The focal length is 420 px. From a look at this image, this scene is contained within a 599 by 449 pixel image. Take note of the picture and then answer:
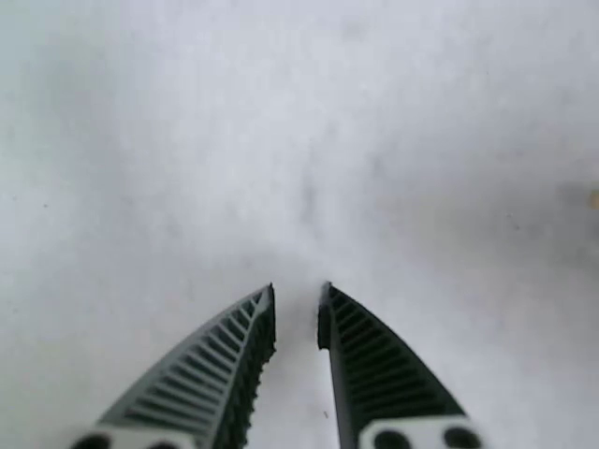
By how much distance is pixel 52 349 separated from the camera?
149 mm

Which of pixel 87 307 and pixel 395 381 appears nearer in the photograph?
pixel 395 381

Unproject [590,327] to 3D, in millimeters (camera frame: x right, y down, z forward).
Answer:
(81, 29, 118)

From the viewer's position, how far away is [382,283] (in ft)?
0.42

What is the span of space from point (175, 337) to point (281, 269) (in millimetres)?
42

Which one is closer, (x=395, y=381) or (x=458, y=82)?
(x=395, y=381)

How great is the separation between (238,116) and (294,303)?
2.46 inches

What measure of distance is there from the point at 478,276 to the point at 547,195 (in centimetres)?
3.0

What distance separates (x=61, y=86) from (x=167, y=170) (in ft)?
0.16

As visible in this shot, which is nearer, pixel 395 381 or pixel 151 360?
pixel 395 381

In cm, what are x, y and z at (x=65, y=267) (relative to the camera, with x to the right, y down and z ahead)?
(-8.1, 1.5, 14.8)

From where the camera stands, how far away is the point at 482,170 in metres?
0.12

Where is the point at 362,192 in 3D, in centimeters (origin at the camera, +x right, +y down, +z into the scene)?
(1.9, -1.0, 12.9)

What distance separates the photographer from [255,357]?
0.10m

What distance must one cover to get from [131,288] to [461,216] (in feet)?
0.36

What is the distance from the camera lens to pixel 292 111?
133mm

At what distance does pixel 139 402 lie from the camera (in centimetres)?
8.0

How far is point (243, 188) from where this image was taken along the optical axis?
0.446 ft

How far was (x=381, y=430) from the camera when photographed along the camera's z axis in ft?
0.25

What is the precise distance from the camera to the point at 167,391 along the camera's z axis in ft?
0.27
